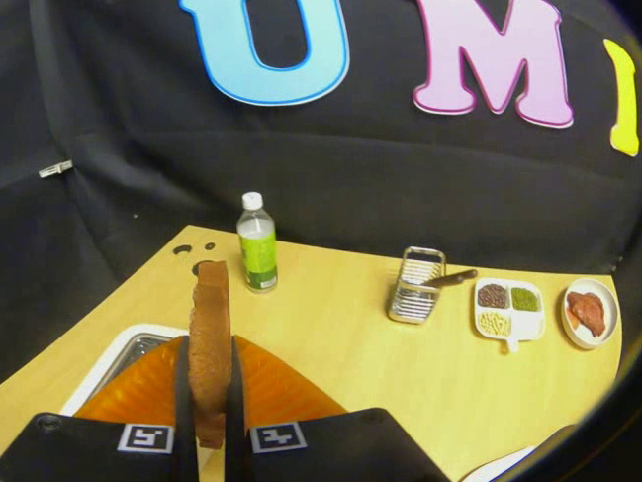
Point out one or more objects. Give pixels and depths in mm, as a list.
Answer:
- small metal rack (416, 287): 512 mm
- wooden table (352, 374): 458 mm
- green label (256, 248): 562 mm
- metal tray (127, 349): 295 mm

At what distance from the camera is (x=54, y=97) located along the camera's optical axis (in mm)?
577

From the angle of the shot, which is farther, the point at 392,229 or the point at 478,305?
the point at 392,229

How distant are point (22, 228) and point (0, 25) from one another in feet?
2.240

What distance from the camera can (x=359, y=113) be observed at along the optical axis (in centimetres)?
58.2

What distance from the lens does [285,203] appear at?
74.5 cm

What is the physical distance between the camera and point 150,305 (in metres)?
0.568

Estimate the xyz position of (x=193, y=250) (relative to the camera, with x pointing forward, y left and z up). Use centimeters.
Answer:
(74.2, 30.5, -3.1)

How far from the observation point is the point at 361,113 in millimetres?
581

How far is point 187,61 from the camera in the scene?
1.850ft

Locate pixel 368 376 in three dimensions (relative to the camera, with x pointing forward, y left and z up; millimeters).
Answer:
(455, -87, -232)

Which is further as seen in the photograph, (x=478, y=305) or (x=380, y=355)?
(x=478, y=305)

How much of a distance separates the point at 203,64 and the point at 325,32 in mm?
280

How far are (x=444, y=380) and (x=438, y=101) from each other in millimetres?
532

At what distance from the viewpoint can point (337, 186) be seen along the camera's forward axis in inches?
27.14

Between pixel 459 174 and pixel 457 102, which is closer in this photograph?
pixel 457 102

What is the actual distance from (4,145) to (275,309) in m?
0.801

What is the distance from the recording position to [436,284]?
0.485 metres
